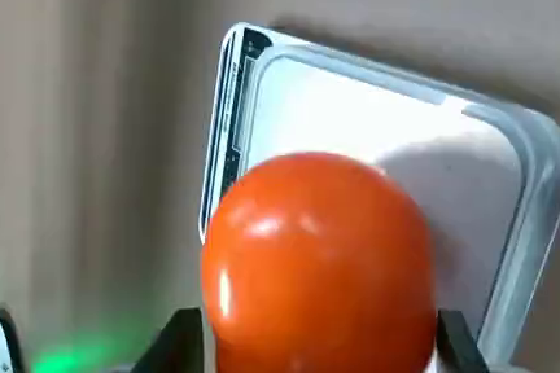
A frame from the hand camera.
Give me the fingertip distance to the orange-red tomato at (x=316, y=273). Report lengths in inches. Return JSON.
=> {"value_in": 1.5}
